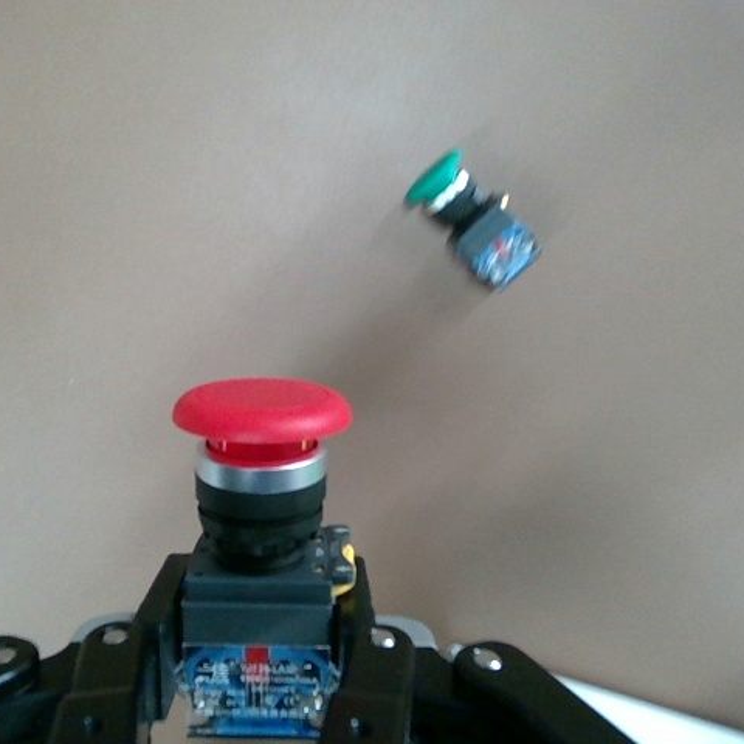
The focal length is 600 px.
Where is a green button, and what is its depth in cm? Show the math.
Pixel: (436, 179)
Edge pixels: (408, 204), (461, 156)
Span in the image = sqrt((461 - 408)^2 + (204 - 156)^2) = 72 px
Real span ≈ 3.8 cm
Depth = focal length * real span / span in the image = 600 * 3.8 / 72 = 31.7 cm
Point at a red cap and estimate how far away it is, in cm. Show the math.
Pixel: (258, 422)
Edge pixels: (174, 422), (349, 422)
Span in the image = 349 - 174 = 175 px
Real span ≈ 3.9 cm
Depth = focal length * real span / span in the image = 600 * 3.9 / 175 = 13.4 cm
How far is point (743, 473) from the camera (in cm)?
39.4
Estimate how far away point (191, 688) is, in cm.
13.3
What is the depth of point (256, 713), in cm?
13.4
